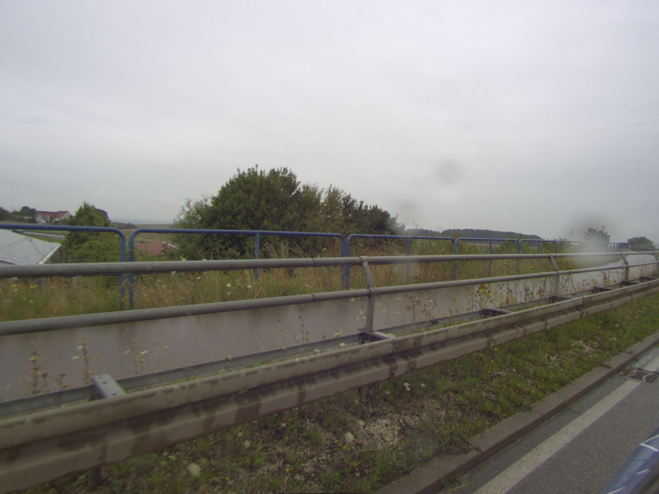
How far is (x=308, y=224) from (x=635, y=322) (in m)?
25.8

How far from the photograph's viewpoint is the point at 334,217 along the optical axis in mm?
34694

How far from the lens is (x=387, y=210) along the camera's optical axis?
4159 centimetres

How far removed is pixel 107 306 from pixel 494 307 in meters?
5.65

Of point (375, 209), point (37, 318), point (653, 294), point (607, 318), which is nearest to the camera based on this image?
point (37, 318)

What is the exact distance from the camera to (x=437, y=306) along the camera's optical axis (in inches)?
279

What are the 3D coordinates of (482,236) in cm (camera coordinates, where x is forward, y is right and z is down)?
(1191, 443, -28)

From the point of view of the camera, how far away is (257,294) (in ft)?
21.7

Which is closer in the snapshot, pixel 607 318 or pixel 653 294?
pixel 607 318

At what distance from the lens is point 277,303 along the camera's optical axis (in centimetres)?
684

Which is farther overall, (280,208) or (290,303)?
(280,208)

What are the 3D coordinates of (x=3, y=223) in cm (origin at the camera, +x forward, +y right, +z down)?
(473, -380, -26)

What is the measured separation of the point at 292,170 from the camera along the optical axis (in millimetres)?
35631

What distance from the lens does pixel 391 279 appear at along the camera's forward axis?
9.09m

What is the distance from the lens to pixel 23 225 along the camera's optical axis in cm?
485

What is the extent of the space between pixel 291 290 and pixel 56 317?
3619 mm

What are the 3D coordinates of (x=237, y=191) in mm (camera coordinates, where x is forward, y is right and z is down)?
(32218, -7275, -4225)

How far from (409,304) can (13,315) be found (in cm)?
568

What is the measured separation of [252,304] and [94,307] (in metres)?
2.25

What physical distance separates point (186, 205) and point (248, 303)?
26.6 metres

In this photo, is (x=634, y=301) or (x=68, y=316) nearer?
(x=68, y=316)

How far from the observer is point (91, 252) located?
1325 cm

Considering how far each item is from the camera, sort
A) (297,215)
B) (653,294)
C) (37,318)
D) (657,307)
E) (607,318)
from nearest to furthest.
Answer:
(37,318), (607,318), (657,307), (653,294), (297,215)
